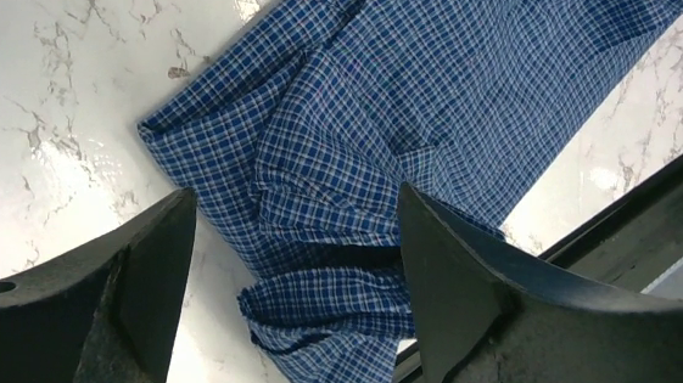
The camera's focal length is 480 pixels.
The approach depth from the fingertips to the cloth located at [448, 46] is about 15 cm.
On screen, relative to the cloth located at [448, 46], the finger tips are lower.
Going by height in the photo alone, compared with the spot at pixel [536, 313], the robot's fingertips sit higher.
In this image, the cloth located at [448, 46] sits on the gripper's right.
